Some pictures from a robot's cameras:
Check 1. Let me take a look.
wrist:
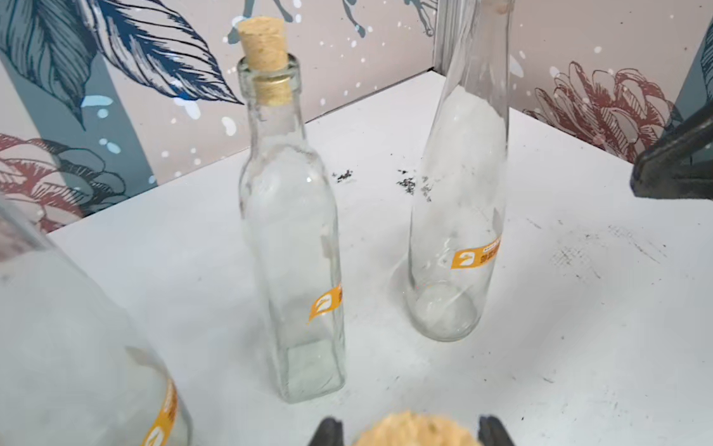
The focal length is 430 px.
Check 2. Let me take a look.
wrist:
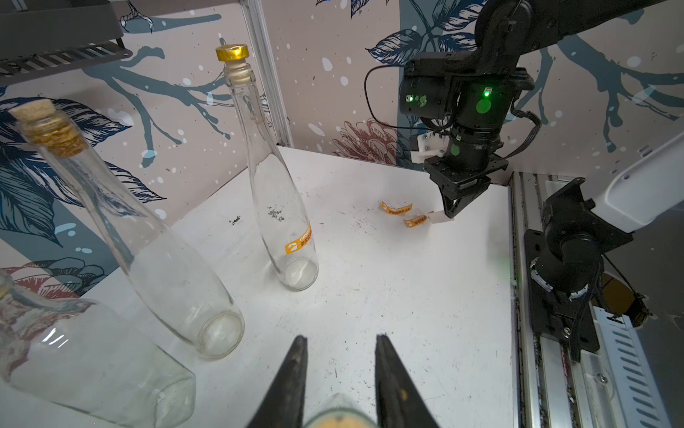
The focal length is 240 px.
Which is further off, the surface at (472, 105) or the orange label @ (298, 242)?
Between the surface at (472, 105) and the orange label @ (298, 242), the greater distance from the camera belongs to the orange label @ (298, 242).
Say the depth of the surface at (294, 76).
From the look of it, the surface at (294, 76) is 73.3 cm from the camera.
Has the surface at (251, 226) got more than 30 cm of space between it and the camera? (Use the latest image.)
Yes.
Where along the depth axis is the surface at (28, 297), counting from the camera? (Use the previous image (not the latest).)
The range from the camera to the surface at (28, 297) is 17.9 cm.
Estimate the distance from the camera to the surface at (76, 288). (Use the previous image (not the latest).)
The distance from the camera to the surface at (76, 288) comes out to 19.6 cm.
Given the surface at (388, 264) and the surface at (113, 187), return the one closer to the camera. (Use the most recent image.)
Between the surface at (388, 264) and the surface at (113, 187), the one more in the foreground is the surface at (113, 187).
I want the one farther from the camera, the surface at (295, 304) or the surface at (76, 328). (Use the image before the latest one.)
Looking at the surface at (295, 304) and the surface at (76, 328), the one further back is the surface at (295, 304).
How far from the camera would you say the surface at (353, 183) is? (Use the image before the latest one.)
The surface at (353, 183) has a depth from the camera of 56.9 cm.
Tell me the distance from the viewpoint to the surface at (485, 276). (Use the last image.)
The depth of the surface at (485, 276) is 40.9 cm.
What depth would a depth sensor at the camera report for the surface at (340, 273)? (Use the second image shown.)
The surface at (340, 273) has a depth from the camera of 44.1 cm.
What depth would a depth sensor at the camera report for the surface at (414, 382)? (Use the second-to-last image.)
The picture puts the surface at (414, 382) at a depth of 37.2 cm.
